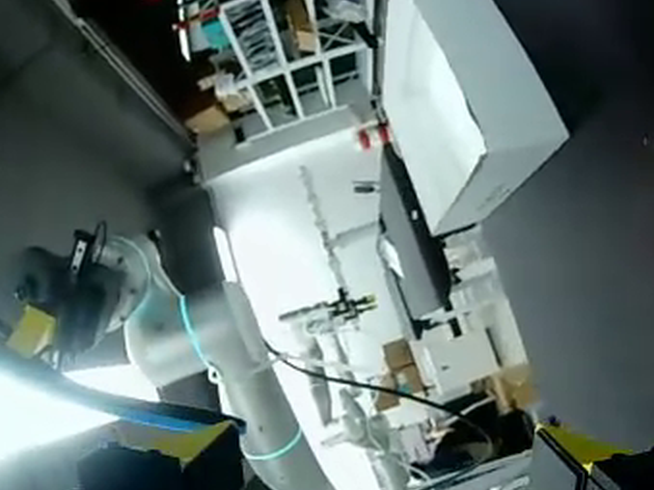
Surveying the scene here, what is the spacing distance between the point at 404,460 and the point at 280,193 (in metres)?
3.745

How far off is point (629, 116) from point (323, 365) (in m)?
1.542

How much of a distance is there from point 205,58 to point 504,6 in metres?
4.550

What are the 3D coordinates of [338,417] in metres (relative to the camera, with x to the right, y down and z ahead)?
(0.031, 0.652, 1.454)

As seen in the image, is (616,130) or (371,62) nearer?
(616,130)

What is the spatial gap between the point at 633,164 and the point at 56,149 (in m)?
4.128

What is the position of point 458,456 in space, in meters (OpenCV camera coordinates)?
(1.154, 1.919, 3.215)

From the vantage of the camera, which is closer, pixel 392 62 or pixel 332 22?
pixel 392 62

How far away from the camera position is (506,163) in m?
0.404

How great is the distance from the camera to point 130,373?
2220 mm

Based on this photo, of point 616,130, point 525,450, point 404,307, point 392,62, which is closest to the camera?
point 616,130

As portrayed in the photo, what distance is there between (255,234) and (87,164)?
217.3cm

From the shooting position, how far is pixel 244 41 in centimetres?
336.6

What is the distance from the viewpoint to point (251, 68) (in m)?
3.821

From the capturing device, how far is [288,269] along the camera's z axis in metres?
4.744

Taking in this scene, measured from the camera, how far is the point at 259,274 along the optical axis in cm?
480.3

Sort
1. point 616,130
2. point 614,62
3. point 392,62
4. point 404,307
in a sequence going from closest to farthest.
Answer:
point 614,62 → point 616,130 → point 392,62 → point 404,307

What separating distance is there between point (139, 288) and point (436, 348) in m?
3.611

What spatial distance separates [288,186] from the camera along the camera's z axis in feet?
16.167

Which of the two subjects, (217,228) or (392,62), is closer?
(392,62)

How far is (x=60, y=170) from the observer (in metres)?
3.192

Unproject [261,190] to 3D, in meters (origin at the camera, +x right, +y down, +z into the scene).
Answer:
(-0.815, -0.681, 4.979)

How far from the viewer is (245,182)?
5.035 metres
